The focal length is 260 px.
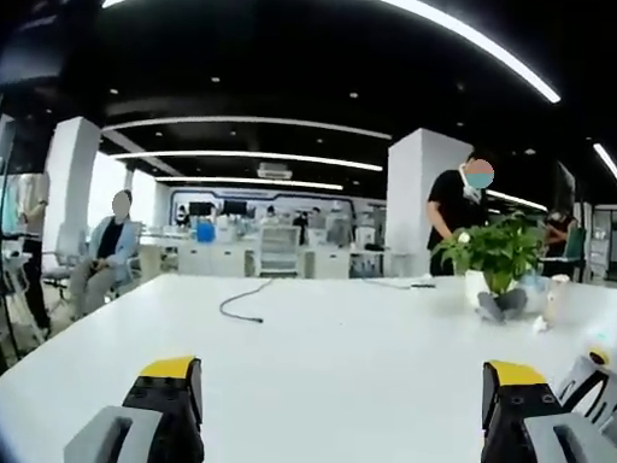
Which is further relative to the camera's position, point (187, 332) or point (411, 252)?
point (411, 252)

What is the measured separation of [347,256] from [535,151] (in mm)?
3481

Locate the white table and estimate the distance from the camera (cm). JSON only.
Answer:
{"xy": [307, 347], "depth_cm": 47.9}

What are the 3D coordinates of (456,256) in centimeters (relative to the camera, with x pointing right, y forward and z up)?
(47.9, 72.9, -8.0)

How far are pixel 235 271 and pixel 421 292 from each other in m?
2.078

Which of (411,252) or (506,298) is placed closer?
(506,298)

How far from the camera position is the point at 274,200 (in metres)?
5.383

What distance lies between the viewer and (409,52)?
1803 mm

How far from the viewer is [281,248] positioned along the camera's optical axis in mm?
2695

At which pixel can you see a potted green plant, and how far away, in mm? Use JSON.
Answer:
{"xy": [493, 253], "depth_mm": 617}

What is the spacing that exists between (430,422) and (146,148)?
594.5cm

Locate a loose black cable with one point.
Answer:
(259, 320)

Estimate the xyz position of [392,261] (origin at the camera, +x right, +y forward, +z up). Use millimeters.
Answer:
(1247, 3649, -444)

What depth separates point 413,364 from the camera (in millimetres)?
390

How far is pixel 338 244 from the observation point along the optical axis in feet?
11.529

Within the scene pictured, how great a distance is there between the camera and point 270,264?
2.665 m

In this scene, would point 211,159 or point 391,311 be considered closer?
point 391,311

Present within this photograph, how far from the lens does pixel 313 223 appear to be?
12.076ft

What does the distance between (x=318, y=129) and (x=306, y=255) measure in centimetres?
222.2

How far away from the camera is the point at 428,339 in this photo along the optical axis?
1.630 feet
